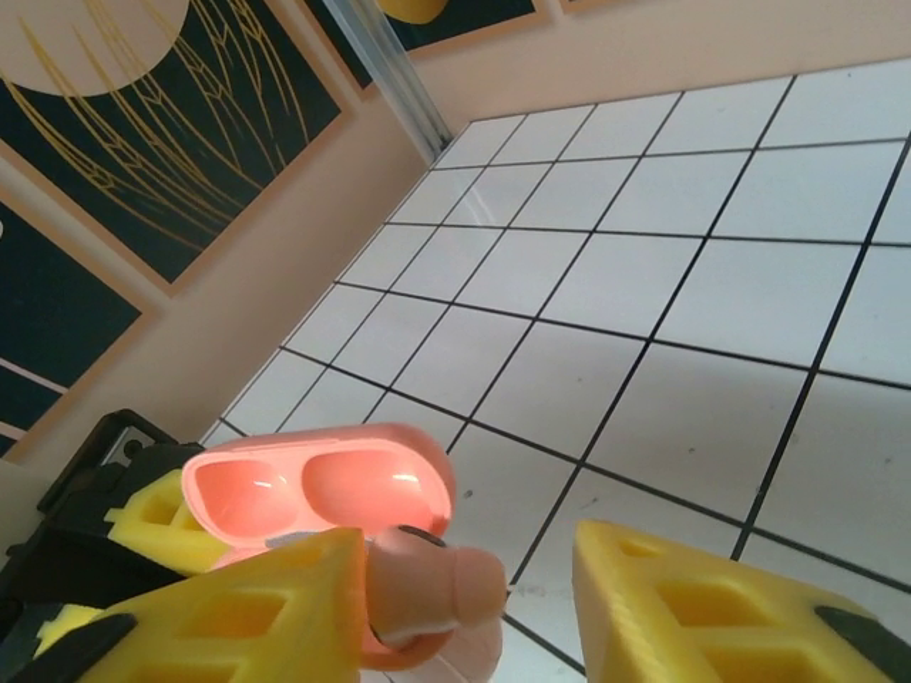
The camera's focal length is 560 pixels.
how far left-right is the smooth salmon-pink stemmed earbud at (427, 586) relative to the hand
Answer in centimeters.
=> left 0.6 centimeters
